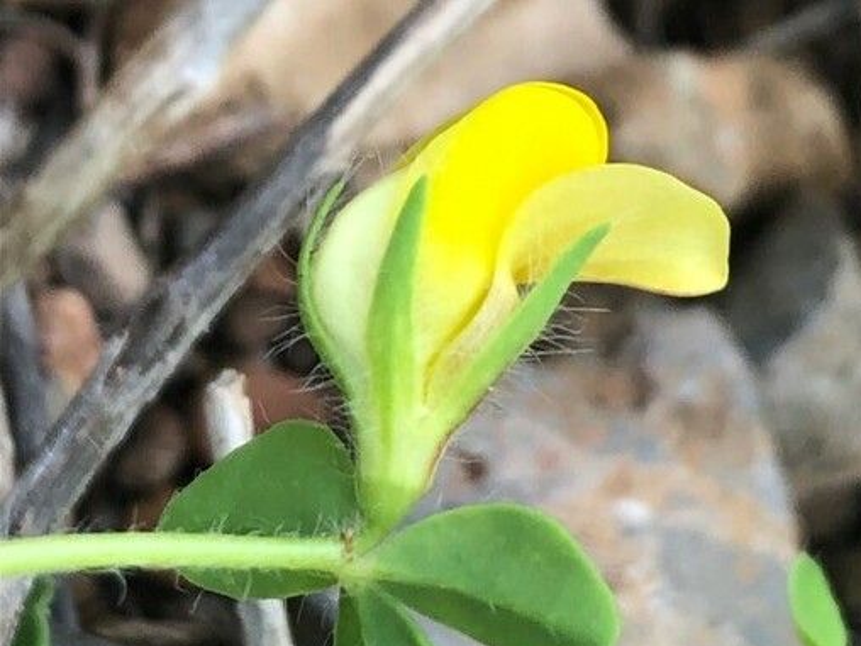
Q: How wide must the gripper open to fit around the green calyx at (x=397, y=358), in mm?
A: ~6mm
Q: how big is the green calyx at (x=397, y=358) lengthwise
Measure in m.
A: ~0.01m
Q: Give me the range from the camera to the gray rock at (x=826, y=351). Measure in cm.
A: ~11cm
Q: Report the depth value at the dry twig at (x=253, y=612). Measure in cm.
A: ~9cm
